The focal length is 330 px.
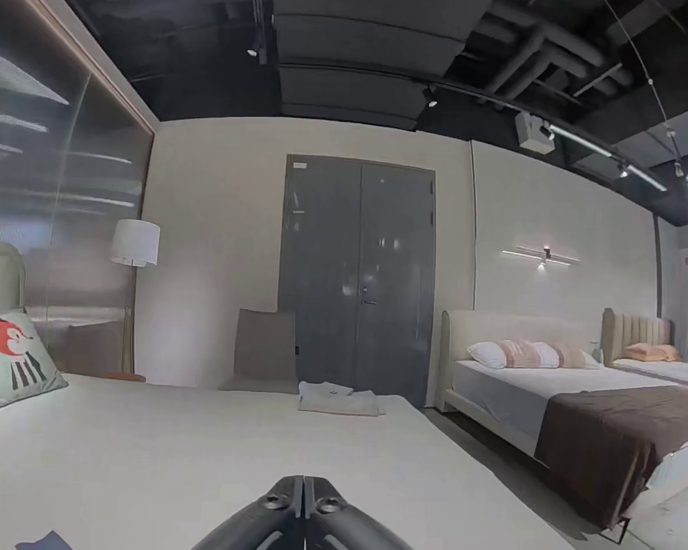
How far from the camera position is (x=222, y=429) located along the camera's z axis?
0.803 metres

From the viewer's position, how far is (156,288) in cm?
266.4

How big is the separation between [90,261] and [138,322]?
0.825 m

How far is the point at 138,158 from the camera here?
2643 mm

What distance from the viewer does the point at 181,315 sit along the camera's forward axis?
2.677 m

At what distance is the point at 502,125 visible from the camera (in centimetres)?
348.6

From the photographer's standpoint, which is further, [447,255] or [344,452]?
[447,255]

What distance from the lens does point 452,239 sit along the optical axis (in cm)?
318.7

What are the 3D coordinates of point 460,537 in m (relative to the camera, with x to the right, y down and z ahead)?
(0.203, 0.409, 0.395)

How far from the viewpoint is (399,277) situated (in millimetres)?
3067

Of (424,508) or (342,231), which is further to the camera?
(342,231)

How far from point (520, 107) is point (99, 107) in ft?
11.386

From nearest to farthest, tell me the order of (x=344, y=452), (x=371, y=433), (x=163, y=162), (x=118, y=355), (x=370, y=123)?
(x=344, y=452) → (x=371, y=433) → (x=118, y=355) → (x=163, y=162) → (x=370, y=123)

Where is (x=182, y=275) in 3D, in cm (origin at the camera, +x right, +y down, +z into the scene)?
(-143.7, -3.7, 273.0)

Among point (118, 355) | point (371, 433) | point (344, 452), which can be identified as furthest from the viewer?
point (118, 355)

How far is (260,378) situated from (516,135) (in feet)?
12.701

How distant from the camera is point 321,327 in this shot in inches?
114.32

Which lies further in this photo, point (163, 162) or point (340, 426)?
point (163, 162)

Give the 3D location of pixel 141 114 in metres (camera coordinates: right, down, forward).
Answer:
(-1.829, -1.609, 2.523)

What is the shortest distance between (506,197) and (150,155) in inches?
145.30

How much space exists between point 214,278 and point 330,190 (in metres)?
1.336

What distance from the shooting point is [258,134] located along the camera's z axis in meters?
3.021

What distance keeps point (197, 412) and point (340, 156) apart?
8.998ft
